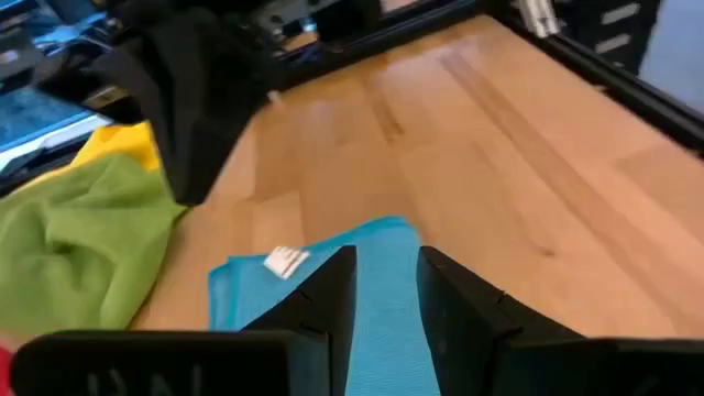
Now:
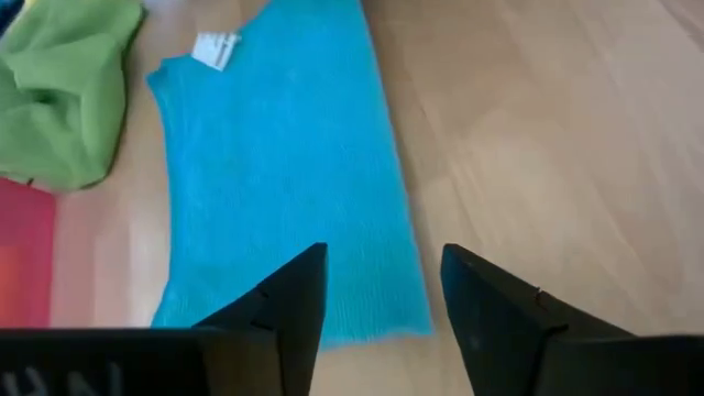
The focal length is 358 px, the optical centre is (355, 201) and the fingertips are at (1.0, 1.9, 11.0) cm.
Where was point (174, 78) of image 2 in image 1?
[236, 275]
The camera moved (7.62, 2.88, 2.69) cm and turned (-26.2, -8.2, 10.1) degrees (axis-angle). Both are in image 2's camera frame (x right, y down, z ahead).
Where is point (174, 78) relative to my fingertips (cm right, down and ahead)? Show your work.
Match in image 1: (236, 275)
Lens distortion: small
Without the rotation = (236, 275) rotated by (26.2, 8.2, -10.1) degrees = (291, 124)
Parallax in x = 291 - 174 = 117 px
Pixels from centre = 291 - 355 = -64 px
Depth = (focal length * move right - pixels from centre * move ahead) / parallax = (358 * 7.62 - (-64) * 2.69) / 117 = (2727.96 - (-172.16)) / 117 = 2900.12 / 117 = 24.8 cm
Right of the camera ~ -12.7 cm
Down from the camera ~ -8.6 cm
Offset = (right, down, depth) - fingertips = (-12.7, -8.6, 24.8) - (1.0, 1.9, 11.0) = (-13.7, -10.5, 13.8) cm
Is that point where the fingertips would close? no
